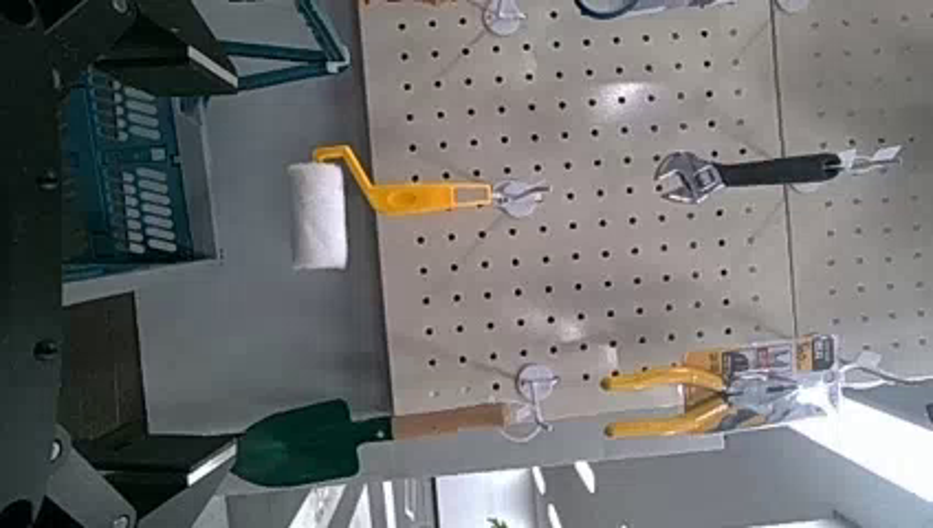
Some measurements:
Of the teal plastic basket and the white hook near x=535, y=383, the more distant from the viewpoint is the white hook.
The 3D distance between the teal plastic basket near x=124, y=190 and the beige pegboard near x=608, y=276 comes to 0.407 m.
